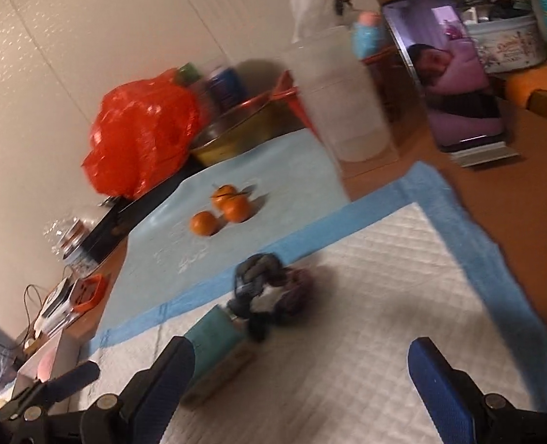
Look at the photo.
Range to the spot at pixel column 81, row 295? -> 18.5 inches
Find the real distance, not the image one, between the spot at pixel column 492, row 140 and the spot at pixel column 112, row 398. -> 12.4 inches
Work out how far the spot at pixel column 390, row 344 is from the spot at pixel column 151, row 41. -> 30.2 inches
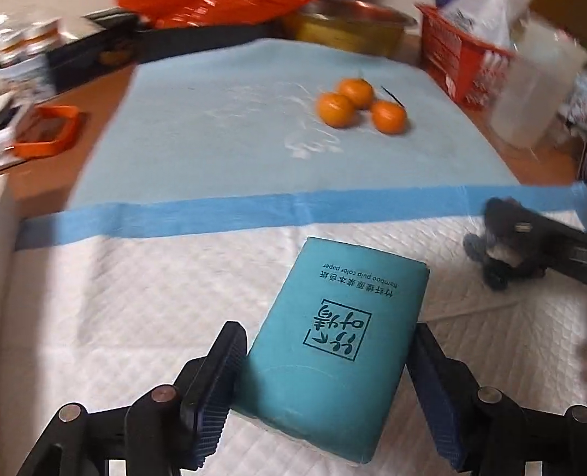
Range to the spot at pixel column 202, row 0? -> 13.3 inches
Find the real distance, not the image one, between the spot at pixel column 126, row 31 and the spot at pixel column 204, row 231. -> 14.8 inches
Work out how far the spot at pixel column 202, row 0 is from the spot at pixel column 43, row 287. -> 14.7 inches
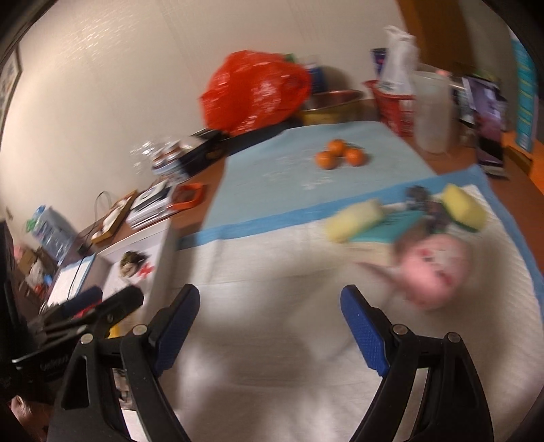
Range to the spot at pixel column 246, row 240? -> 11.4 inches
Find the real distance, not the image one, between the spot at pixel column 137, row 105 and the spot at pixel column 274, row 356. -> 35.9 inches
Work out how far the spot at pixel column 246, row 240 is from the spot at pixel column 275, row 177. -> 6.0 inches
